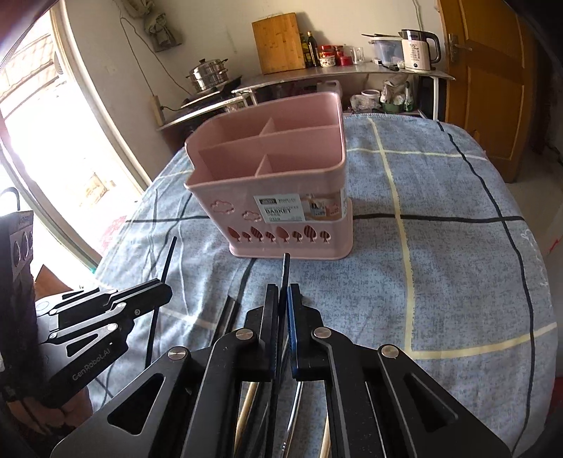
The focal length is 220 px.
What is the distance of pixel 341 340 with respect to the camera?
0.073 metres

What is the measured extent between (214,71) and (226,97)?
0.232 metres

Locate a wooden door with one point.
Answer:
(489, 81)

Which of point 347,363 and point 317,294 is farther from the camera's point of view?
point 317,294

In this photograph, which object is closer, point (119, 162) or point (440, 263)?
point (440, 263)

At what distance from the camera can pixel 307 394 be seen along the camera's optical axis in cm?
14.3

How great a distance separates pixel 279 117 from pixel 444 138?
13.50 inches

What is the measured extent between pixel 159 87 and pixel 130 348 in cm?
167.3

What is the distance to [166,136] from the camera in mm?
1304

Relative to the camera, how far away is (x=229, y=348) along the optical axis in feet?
0.227

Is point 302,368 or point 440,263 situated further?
point 440,263

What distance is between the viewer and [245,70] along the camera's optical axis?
122.8 centimetres

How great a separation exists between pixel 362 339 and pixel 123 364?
28.8cm

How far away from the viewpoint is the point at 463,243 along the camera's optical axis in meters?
0.175

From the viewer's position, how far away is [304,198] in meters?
0.168

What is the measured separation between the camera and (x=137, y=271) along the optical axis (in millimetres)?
293

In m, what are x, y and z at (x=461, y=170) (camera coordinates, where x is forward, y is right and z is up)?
(0.241, 0.287, 0.105)

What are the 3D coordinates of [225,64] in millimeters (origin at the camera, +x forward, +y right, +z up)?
(1197, -404, 1276)
